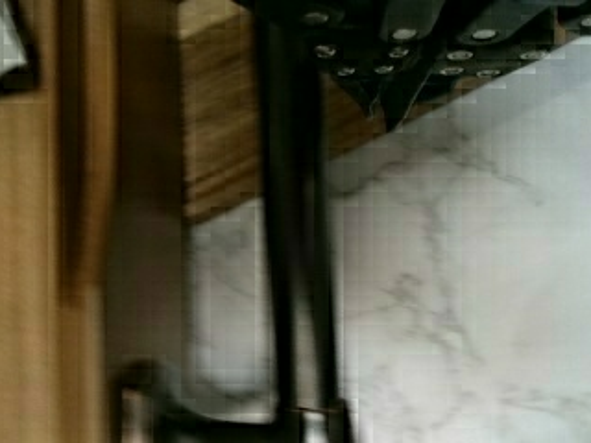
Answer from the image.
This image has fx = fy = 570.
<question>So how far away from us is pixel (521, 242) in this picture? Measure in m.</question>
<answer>0.252 meters</answer>
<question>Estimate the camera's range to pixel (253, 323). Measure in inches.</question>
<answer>10.0 inches</answer>
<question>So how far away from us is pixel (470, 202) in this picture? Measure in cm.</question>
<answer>25.5 centimeters</answer>
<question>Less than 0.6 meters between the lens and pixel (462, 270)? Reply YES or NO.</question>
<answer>YES</answer>
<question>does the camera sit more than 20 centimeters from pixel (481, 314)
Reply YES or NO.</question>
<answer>YES</answer>
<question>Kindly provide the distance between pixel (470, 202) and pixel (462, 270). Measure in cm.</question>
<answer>3.0 centimeters</answer>
